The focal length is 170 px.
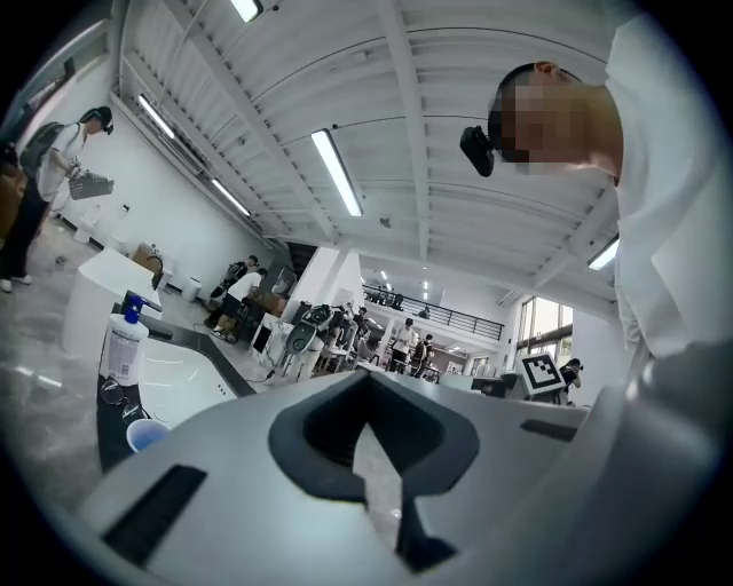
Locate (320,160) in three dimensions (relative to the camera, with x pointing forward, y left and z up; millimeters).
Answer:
(1932, 615, 1718)

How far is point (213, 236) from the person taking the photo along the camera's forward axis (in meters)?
3.383

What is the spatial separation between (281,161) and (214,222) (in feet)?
9.550

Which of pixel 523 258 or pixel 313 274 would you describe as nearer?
pixel 523 258

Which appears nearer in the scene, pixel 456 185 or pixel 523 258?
pixel 456 185

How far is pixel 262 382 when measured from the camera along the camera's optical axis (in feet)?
6.172

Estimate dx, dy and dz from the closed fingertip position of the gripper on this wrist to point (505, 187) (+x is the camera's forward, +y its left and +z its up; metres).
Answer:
(1.213, -1.405, 1.108)

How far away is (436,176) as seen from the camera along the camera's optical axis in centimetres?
160.2

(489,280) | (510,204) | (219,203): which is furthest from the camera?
(219,203)

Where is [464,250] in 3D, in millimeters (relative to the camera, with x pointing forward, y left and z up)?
(2530, -1569, 651)

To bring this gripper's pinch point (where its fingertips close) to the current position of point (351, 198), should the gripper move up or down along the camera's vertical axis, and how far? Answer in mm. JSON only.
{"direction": "up", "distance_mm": 1195}

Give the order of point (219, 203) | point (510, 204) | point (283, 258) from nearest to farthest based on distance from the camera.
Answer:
point (510, 204) → point (219, 203) → point (283, 258)

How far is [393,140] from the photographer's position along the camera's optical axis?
54.68 inches

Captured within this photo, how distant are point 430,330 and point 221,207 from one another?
22.250ft

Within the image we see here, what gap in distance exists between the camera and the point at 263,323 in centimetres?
261.3

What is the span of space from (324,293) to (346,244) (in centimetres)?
111.6

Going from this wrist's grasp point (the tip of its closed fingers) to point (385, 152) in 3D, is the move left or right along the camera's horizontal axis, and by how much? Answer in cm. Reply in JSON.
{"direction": "right", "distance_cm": 19.1}

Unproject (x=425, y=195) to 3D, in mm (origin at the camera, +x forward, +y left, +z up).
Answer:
(1792, -677, 1102)

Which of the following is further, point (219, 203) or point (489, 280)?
point (219, 203)

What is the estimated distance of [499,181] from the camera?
51.43 inches

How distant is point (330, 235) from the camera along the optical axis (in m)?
3.400

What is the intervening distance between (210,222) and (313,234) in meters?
2.691

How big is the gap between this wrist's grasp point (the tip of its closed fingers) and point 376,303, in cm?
515.5

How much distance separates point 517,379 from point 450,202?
2187 mm

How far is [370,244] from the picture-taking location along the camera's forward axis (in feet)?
10.806

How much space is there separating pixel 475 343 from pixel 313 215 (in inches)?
241.19

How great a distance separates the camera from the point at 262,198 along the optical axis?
10.519 feet
